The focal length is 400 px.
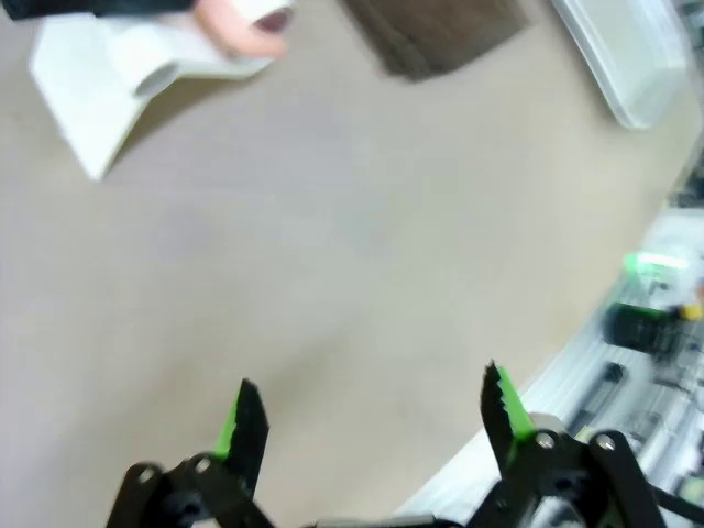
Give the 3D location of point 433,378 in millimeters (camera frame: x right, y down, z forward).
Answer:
(59, 76, 311)

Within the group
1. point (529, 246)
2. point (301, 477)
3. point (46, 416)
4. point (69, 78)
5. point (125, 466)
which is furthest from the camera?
point (529, 246)

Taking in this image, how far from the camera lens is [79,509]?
0.684 ft

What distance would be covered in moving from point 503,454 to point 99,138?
23.9 centimetres

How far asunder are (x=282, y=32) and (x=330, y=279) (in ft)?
0.58

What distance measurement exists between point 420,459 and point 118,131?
32.5cm

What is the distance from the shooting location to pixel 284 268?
256 mm

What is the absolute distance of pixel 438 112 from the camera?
0.28 metres

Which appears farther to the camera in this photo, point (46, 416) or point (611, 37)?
point (611, 37)

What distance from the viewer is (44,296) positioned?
19.5cm

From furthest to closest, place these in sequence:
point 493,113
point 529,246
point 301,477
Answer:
point 529,246, point 493,113, point 301,477

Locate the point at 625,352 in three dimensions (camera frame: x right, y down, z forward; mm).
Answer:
(518, 133, 651)

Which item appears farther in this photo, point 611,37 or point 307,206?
point 611,37

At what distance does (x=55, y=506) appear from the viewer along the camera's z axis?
200mm

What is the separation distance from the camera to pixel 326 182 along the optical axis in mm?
258

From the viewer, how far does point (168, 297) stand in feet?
0.75

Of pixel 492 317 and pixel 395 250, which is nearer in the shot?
pixel 395 250

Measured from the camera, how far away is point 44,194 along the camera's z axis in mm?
188

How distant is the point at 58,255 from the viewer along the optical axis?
197 mm

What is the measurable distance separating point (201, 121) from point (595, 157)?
38.3 centimetres

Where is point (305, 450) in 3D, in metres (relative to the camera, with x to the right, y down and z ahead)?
(-0.041, 0.123, 0.275)

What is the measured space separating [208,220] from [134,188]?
0.05m

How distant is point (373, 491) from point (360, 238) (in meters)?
0.21
